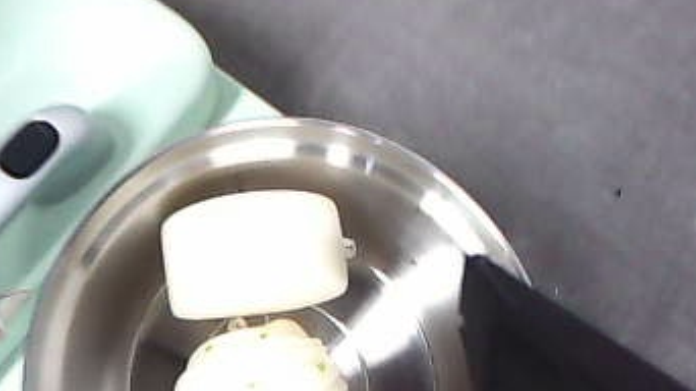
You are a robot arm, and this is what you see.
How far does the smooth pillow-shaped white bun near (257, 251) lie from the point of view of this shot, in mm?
About 298 millimeters.
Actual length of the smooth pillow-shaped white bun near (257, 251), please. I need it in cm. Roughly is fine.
6 centimeters end to end.
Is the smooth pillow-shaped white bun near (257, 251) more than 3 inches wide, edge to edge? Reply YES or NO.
NO.
